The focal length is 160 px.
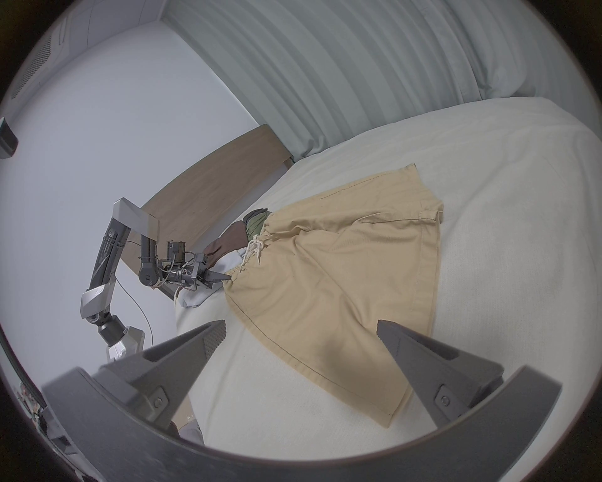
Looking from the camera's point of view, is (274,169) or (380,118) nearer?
(380,118)

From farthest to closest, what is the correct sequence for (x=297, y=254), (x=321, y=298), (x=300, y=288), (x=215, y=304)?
(x=215, y=304) > (x=297, y=254) > (x=300, y=288) > (x=321, y=298)

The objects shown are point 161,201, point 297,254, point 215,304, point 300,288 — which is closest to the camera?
point 300,288

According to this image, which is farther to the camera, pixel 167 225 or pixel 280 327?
pixel 167 225

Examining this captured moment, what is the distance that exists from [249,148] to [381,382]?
146.9cm

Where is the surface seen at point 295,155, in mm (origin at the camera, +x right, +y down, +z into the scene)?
(-43, -781, 1361)

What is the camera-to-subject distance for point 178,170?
899mm

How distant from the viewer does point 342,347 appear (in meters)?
0.160

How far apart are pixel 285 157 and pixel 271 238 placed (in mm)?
1210

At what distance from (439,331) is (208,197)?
121.5 cm

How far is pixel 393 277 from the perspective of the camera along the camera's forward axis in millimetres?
178

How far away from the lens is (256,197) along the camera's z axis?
1.226 metres

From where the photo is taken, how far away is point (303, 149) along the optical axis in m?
1.294

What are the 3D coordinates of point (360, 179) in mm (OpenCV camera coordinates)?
(165, -172, 414)

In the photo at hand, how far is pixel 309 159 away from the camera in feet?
3.910

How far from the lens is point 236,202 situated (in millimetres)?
1110

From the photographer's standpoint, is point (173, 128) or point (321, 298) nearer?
point (321, 298)

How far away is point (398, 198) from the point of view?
0.267 meters

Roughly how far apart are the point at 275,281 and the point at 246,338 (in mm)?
124

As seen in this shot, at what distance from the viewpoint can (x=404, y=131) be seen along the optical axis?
0.559 meters

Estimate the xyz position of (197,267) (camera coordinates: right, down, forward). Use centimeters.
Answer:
(-27.6, 6.9, 38.7)

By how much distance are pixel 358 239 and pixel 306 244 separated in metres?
0.105

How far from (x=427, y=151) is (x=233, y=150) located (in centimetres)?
123.8
